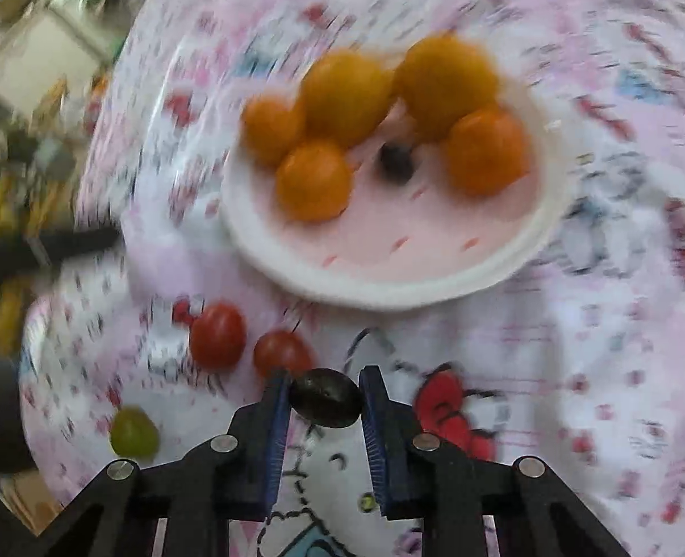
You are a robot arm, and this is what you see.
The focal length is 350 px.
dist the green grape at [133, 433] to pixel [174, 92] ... 27.4 centimeters
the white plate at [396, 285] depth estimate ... 14.4 centimeters
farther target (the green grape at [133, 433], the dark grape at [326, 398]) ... the green grape
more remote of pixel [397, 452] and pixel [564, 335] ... pixel [564, 335]
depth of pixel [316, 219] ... 19.1 centimeters
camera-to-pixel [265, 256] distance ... 16.4 centimeters
